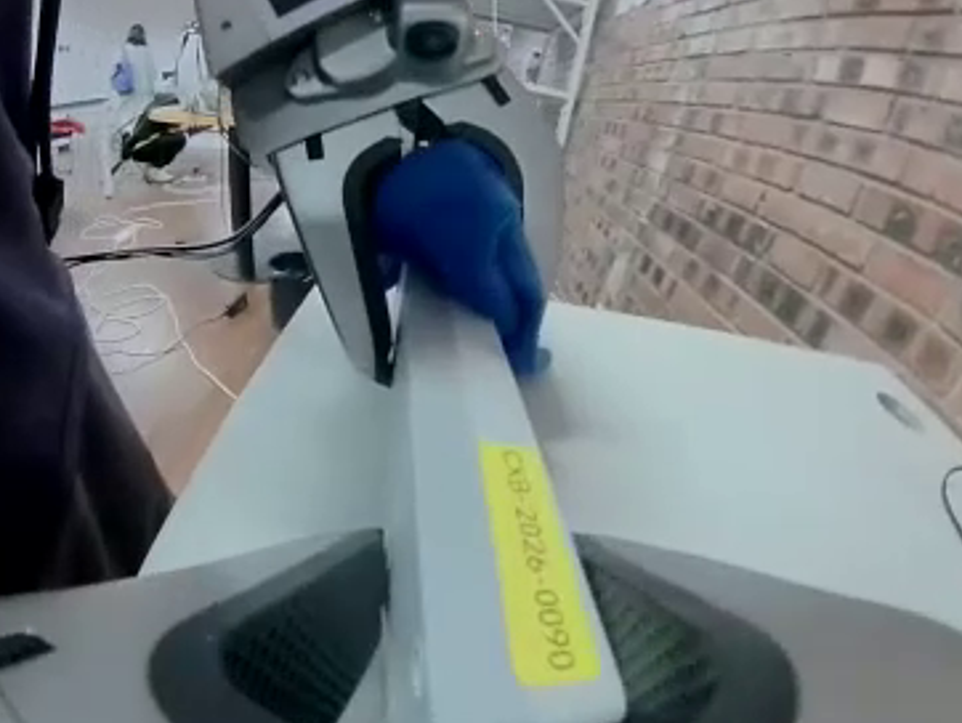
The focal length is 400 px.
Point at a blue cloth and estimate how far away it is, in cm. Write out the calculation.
Pixel: (447, 213)
Opposite edges: (396, 169), (544, 302)
Apparent size = √((544 − 396)² + (302 − 169)²) = 199 px
True size ≈ 7.4 cm
Depth = focal length × true size ÷ apparent size = 400 × 7.4 ÷ 199 = 14.9 cm
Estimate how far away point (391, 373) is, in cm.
15.6
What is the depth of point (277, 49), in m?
0.103
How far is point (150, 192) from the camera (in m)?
2.530
